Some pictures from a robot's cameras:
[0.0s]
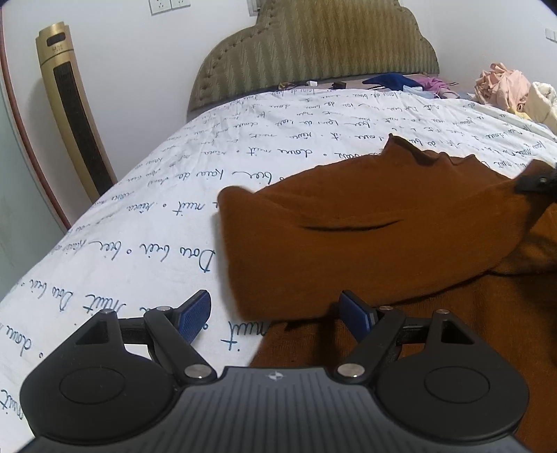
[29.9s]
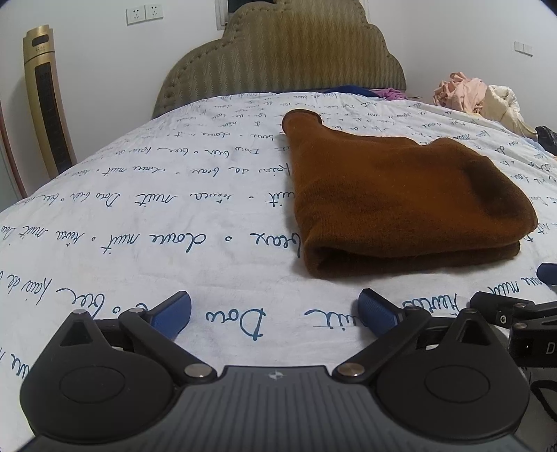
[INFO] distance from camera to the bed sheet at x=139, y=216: 8.5 inches.
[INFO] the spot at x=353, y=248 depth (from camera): 5.7 inches.
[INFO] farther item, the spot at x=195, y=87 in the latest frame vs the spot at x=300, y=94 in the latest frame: The spot at x=195, y=87 in the latest frame.
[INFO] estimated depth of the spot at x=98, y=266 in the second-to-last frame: 8.4 inches.
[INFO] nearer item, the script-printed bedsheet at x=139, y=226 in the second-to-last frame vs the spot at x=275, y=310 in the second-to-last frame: The spot at x=275, y=310 in the second-to-last frame.
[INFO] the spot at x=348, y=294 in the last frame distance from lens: 5.7 inches.
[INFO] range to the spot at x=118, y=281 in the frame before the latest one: 7.9 inches.
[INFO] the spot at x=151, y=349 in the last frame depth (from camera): 2.7 inches.
